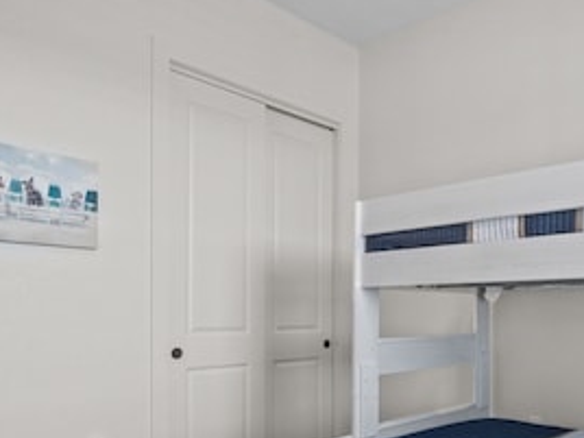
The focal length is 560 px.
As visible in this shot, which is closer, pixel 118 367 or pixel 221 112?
pixel 118 367

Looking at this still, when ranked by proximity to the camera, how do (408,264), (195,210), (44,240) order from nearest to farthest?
(408,264) → (44,240) → (195,210)

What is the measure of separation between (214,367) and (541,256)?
73.3 inches

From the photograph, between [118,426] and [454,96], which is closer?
[118,426]

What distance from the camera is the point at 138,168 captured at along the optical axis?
279cm

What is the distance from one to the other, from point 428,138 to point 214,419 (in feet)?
6.21

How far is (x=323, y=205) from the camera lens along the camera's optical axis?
3.50 metres

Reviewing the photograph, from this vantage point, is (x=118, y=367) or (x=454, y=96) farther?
(x=454, y=96)

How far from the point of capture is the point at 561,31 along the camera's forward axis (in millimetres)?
2634

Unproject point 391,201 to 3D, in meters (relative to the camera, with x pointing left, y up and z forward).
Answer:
(-0.37, 0.06, 2.06)

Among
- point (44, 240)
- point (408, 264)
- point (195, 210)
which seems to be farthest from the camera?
point (195, 210)

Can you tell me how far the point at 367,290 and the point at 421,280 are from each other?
300 mm

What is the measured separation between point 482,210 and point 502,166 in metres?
1.17

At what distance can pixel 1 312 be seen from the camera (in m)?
2.39

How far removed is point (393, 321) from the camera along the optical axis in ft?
10.7

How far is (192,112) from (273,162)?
50cm

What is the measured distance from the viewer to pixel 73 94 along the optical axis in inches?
105

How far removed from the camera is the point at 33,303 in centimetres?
246

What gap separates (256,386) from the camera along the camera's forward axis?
3038 mm

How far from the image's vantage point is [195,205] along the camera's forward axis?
297 centimetres

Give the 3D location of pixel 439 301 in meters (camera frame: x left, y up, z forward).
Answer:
(-0.81, -0.45, 2.99)

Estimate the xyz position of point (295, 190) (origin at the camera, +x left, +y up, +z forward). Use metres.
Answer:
(-0.05, 0.14, 3.39)

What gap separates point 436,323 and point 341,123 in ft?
4.49
